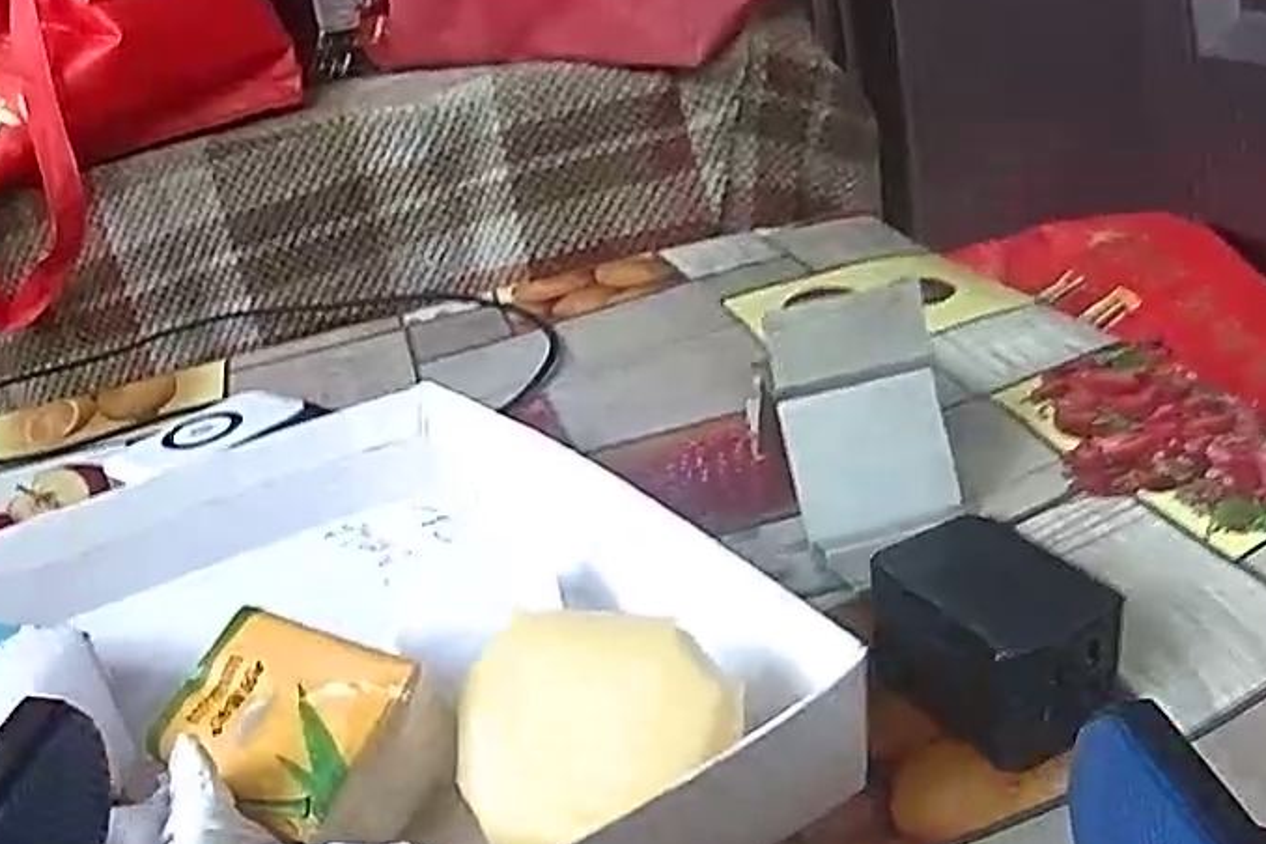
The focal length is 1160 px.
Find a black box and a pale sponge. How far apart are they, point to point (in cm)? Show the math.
Black box: at (990, 628), depth ~ 25.7 cm
Pale sponge: at (576, 712), depth ~ 24.7 cm
Gap across the image ~ 9.9 cm
Depth gap = 25.7 - 24.7 = 1.0 cm
Distance = sqrt(gap across the image**2 + depth gap**2) = sqrt(9.9**2 + 1.0**2) = 10.0 cm
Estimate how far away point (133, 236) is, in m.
0.725
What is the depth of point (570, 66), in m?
0.724
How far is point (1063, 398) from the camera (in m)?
0.420
